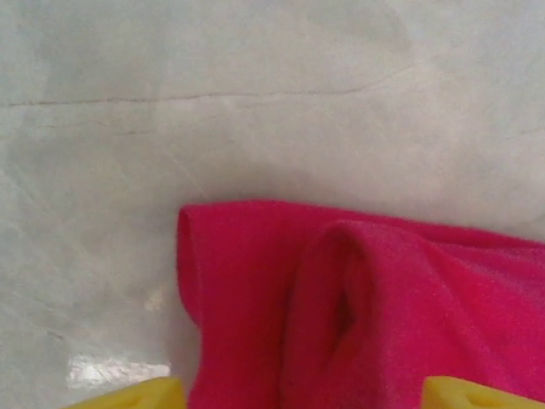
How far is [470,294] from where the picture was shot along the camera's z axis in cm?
16.3

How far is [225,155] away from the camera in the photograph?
0.460ft

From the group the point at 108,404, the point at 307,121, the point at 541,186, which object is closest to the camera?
the point at 108,404

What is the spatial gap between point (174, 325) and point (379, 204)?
0.078 m

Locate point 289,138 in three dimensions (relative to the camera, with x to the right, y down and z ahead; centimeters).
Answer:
(0.5, -2.0, 14.5)

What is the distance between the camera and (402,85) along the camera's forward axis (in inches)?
5.94

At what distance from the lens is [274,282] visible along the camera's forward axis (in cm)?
15.0

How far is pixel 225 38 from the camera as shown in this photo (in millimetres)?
131

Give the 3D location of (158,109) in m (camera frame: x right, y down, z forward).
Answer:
(-0.030, -0.025, 0.131)

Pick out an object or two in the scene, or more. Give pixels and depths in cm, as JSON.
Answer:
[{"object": "shirt", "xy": [524, 319], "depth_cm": 17.5}]

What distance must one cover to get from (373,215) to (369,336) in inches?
1.69

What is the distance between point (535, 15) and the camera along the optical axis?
0.520 ft

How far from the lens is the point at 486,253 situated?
0.559ft

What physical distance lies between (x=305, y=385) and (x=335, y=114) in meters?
0.086

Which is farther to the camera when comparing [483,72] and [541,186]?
[541,186]

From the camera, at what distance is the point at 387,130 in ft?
0.505

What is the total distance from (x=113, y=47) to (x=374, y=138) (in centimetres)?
8.1

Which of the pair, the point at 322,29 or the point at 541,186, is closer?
the point at 322,29
